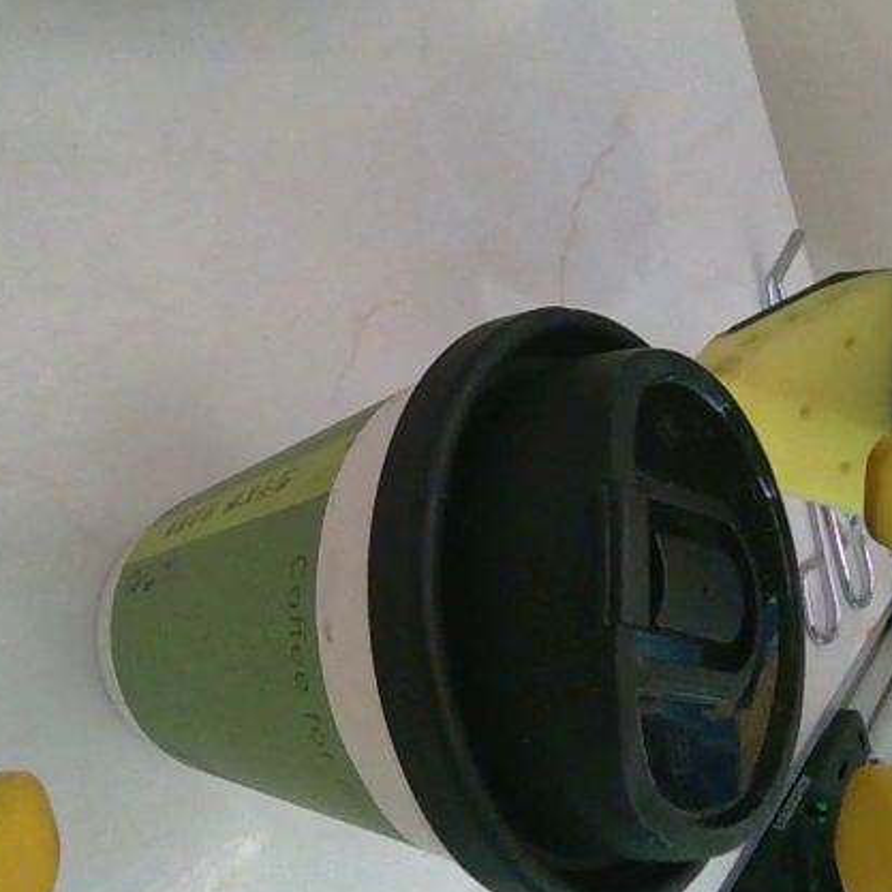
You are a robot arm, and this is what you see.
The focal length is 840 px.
How much farther forward along the gripper's axis is the takeout coffee near (602, 632) than the fingertips (meters)? Number only.
0.009

Give the two-axis move, ignoring depth, that centers the gripper on the takeout coffee near (602, 632). (Unit: meters) Number only. Positive means right and down.
0.017, -0.018

